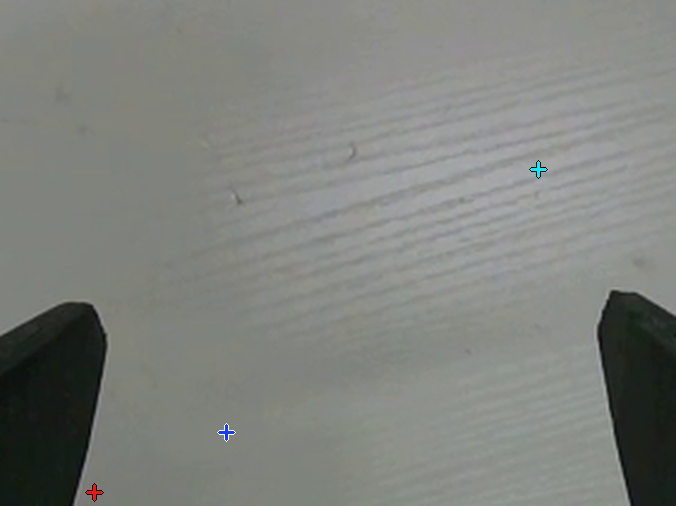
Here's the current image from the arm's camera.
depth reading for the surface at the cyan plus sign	11.1 inches.
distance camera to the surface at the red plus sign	11.3 inches.
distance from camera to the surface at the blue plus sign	11.2 inches.
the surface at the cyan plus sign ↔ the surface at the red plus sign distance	6.4 inches.
